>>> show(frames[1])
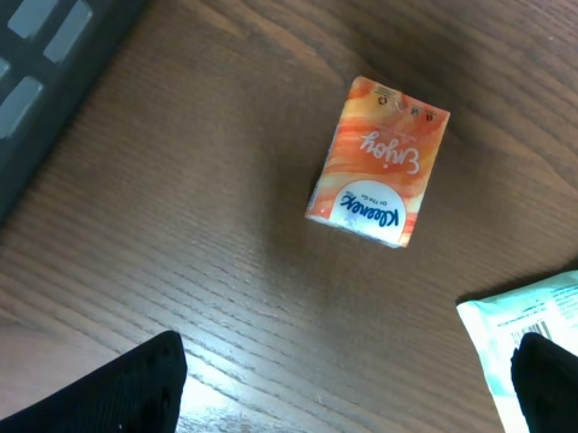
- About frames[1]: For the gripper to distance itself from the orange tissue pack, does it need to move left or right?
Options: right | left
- left
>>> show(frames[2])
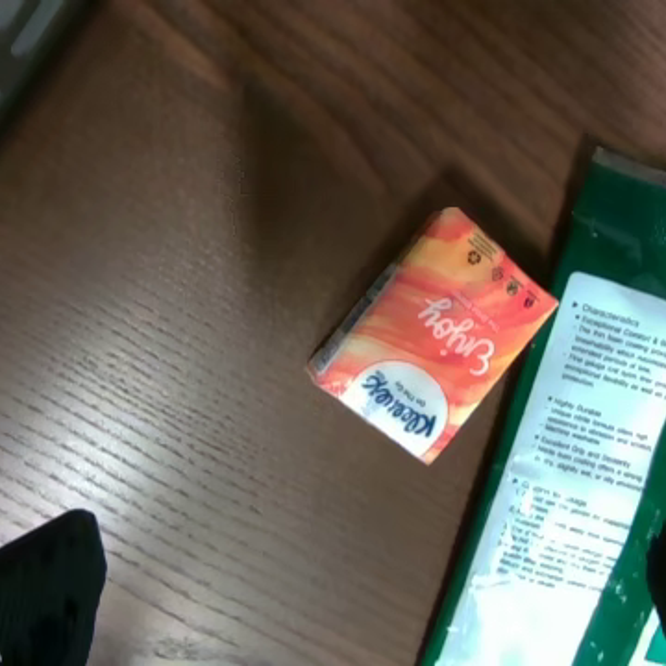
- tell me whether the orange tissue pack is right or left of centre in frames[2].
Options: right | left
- right
